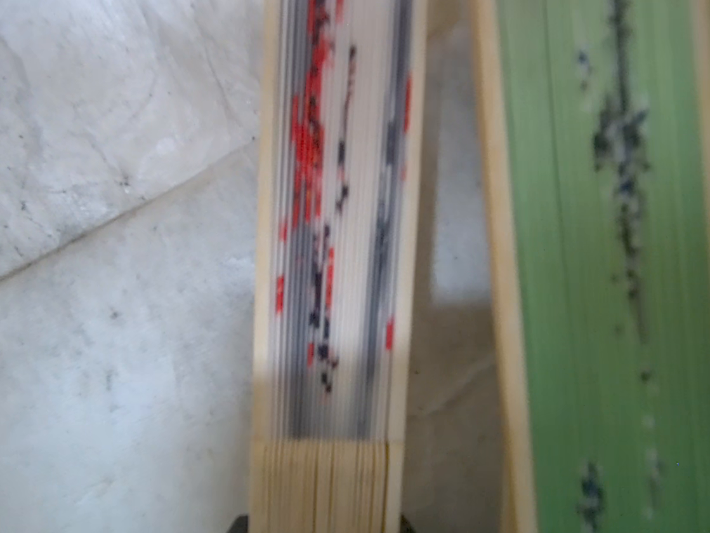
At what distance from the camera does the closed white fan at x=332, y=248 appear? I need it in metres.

0.084 m.

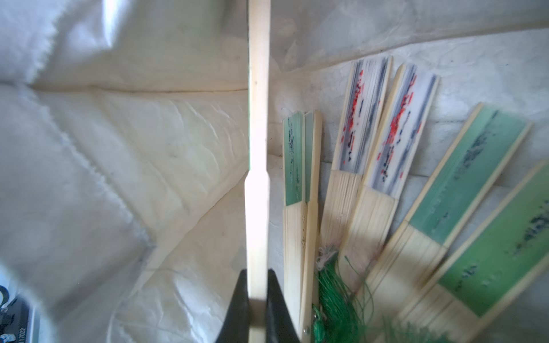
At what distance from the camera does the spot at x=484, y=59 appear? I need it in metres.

0.124 m.

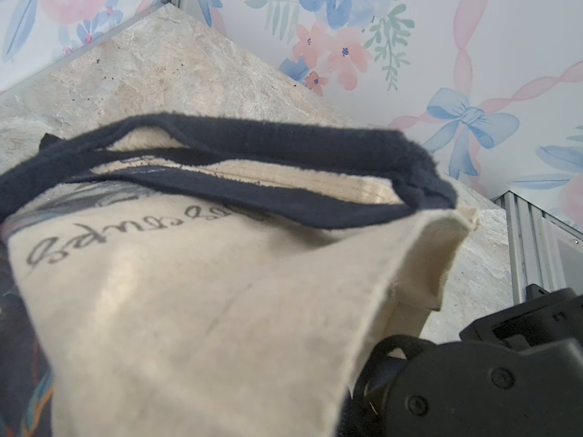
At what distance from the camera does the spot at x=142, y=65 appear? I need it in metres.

0.488 m.

